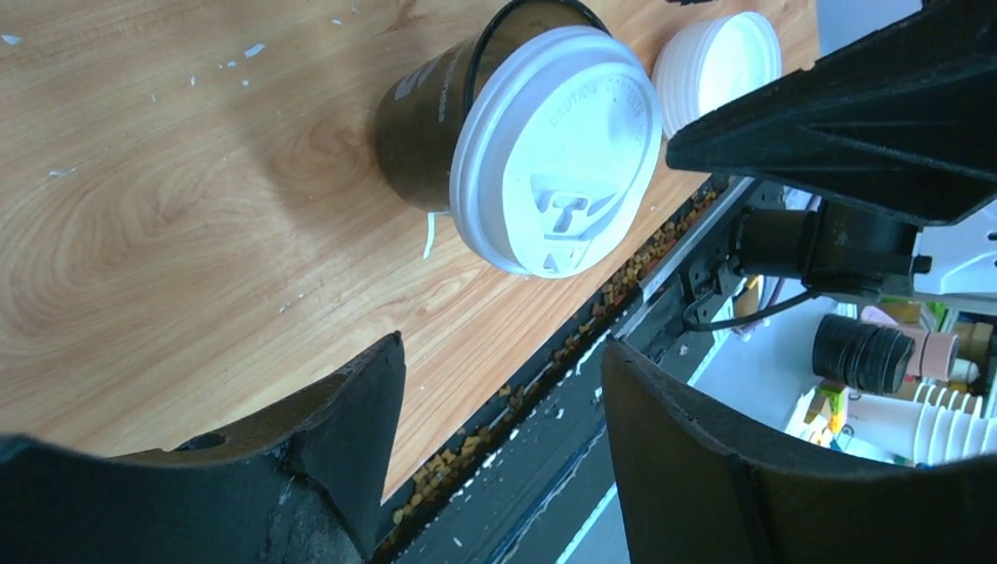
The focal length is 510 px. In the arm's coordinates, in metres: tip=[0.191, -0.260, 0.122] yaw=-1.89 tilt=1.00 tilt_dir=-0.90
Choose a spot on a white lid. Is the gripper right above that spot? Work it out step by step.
White lid: pixel (717, 64)
Going straight down, the gripper lands at: (342, 301)
Offset right in the image ~ 0.253 m
Offset up in the image ~ 0.150 m
Image right, in the arm's axes = (cos(yaw), sin(yaw)) = (cos(-1.89), sin(-1.89)) = (-0.314, -0.949)
Image up, in the arm's axes = (-sin(yaw), cos(yaw)) = (0.949, -0.314)
Move = offset right * image right + offset up * image up = 0.253 * (-0.314, -0.949) + 0.150 * (0.949, -0.314) = (0.063, -0.287) m
New position = tip + move = (0.191, -0.260) + (0.063, -0.287) = (0.254, -0.547) m
Length of the move = sqrt(0.063**2 + (-0.287)**2) = 0.294 m
Lined up (within 0.02 m)? 0.294 >= 0.02, so no
